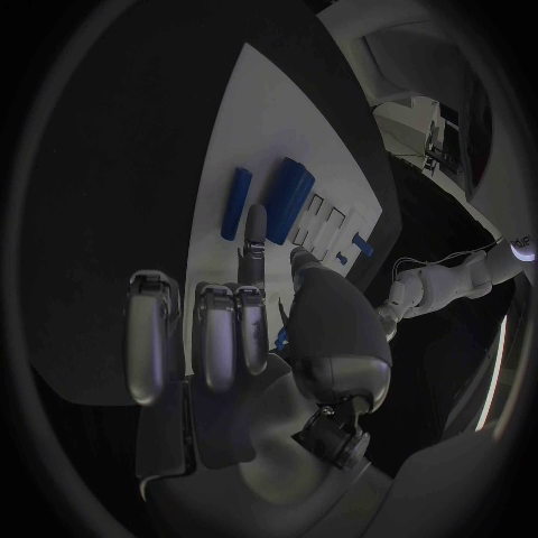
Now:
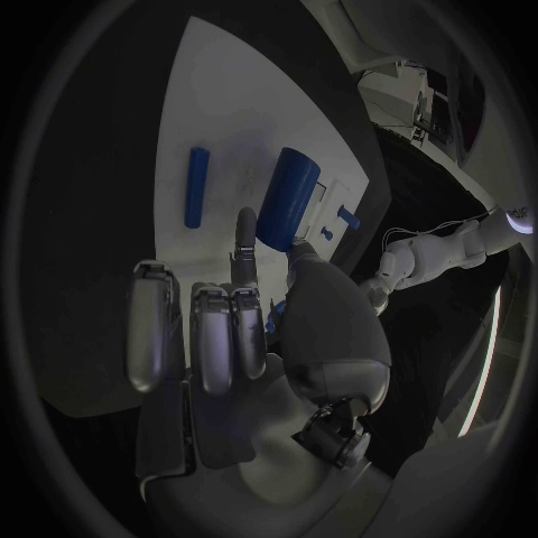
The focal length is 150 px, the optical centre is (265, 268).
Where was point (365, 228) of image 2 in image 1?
[376, 254]
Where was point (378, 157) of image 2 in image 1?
[391, 187]
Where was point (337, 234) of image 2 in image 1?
[351, 260]
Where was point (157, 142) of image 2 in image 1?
[204, 156]
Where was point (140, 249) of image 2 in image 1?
[174, 256]
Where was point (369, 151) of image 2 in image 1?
[383, 182]
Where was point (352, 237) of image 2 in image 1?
[364, 263]
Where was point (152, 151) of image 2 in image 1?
[199, 164]
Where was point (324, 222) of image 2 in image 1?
[340, 247]
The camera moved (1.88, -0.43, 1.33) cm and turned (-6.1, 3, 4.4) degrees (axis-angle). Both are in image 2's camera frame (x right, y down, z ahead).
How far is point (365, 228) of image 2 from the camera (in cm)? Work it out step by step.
Match in image 1: (376, 254)
Lens distortion: too large to triangulate
Depth by eye ≈ 46.2 cm
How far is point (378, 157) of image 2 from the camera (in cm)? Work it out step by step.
Match in image 1: (391, 187)
Lens distortion: too large to triangulate
Depth by eye ≈ 26.5 cm
